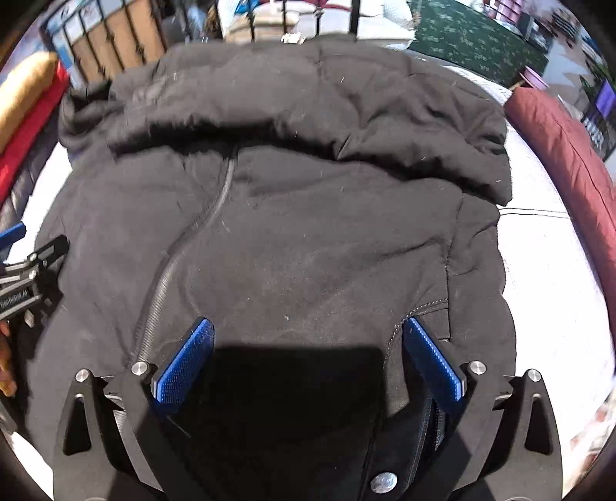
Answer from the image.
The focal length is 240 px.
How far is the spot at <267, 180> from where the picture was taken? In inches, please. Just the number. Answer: 7.0
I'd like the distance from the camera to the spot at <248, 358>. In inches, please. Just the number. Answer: 5.1
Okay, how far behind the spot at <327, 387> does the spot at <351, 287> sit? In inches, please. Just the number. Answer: 0.9
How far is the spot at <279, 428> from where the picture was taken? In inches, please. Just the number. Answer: 4.3
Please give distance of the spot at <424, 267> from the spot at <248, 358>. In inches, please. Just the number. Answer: 5.1
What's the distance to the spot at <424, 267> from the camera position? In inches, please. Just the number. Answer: 5.8
